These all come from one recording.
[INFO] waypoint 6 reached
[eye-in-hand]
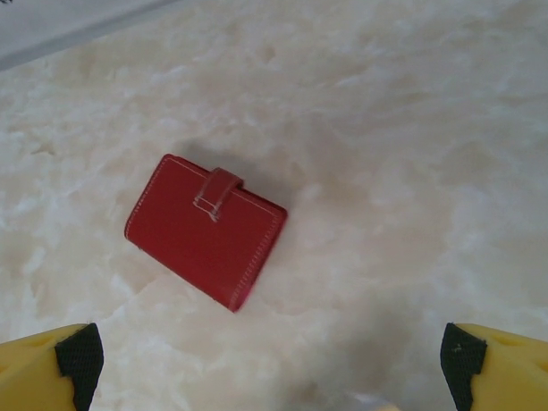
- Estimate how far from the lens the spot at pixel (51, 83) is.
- About 349 mm.
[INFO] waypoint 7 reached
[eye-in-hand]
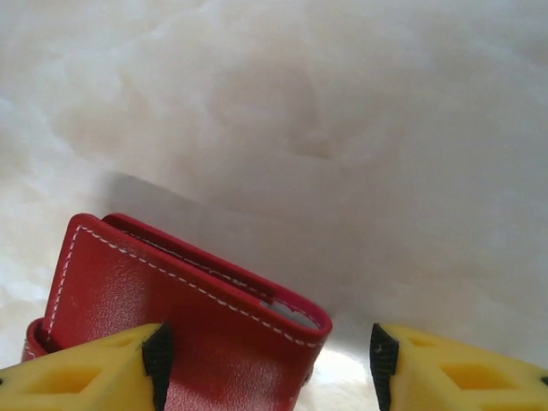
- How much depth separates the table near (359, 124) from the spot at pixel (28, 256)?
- Around 32 mm deeper.
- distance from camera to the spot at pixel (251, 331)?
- I'd say 86 mm.
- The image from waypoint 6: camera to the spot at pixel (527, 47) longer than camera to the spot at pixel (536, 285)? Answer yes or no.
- Yes.
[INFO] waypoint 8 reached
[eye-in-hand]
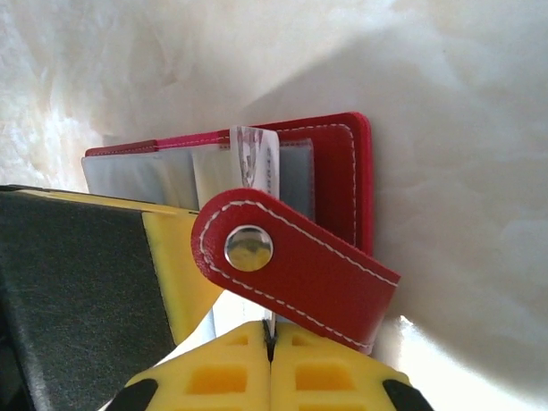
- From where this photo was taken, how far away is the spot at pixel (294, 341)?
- I'd say 79 mm.
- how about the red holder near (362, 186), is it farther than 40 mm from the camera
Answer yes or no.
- Yes.
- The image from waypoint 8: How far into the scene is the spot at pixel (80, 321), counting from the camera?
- I'd estimate 83 mm.
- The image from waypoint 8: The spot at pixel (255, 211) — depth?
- 72 mm from the camera.
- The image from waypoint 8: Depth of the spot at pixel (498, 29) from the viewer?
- The spot at pixel (498, 29) sits about 69 mm away.
